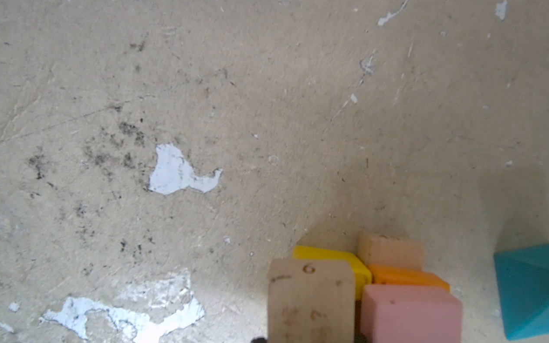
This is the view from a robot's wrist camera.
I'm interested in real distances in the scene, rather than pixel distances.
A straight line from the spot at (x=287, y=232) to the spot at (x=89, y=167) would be 9 centimeters long.
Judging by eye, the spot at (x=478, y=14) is 13 centimeters from the camera.
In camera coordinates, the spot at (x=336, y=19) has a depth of 13 centimeters.
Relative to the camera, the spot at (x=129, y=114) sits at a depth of 14 centimeters.
